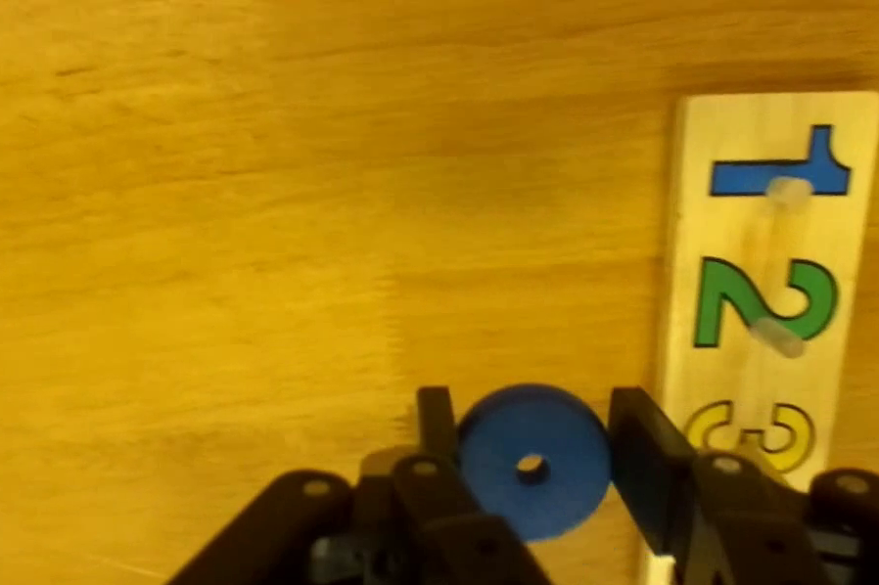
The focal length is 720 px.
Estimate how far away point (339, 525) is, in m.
0.113
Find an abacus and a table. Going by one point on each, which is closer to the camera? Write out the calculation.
Abacus: at (723, 225), depth ≈ 20.9 cm
Table: at (76, 292), depth ≈ 23.3 cm
Compare the depths: 20.9 < 23.3
Closer to the camera: abacus
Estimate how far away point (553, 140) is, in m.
0.212
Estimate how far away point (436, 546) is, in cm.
9.7
